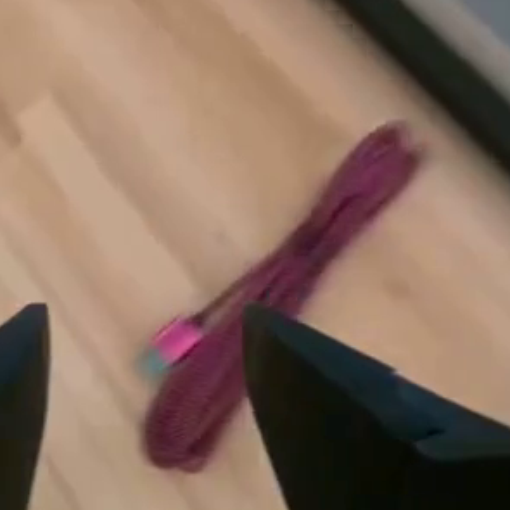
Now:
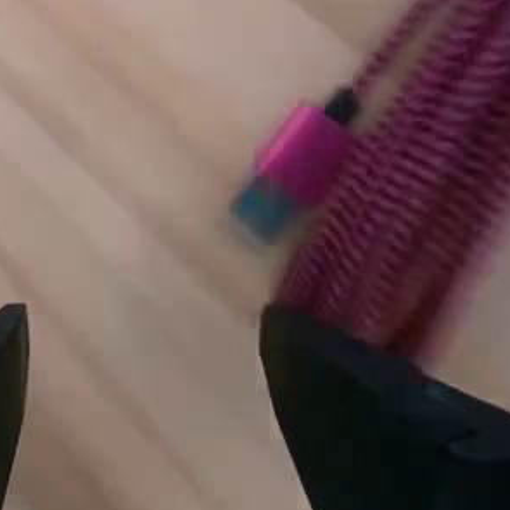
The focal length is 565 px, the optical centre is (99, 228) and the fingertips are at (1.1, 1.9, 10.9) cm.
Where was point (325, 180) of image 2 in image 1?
[184, 354]
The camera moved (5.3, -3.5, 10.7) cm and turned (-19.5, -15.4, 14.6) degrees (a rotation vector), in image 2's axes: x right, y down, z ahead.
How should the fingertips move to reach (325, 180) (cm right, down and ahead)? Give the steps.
Same point in image 1: (184, 354)
Lens distortion: small
Without the rotation = (184, 354) rotated by (19.5, 15.4, -14.6) degrees = (355, 115)
Disparity in y = 115 - 180 = -65 px
Pixels from centre = 115 - 228 = -113 px
Depth = (focal length * move down - pixels from centre * move ahead) / disparity = (565 * (-3.5) - (-113) * 10.7) / (-65) = (-1977.5 - (-1209.1)) / (-65) = -768.4 / (-65) = 11.8 cm
Right of the camera = (x - centre x) * depth / focal length = (325 - 99) * 11.8 / 565 = 4.7 cm
Down from the camera = (y - centre y) * depth / focal length = (180 - 228) * 11.8 / 565 = -1.0 cm
Offset = (right, down, depth) - fingertips = (4.7, -1.0, 11.8) - (1.1, 1.9, 10.9) = (3.6, -2.9, 0.9) cm
Is that point where the fingertips would close? no
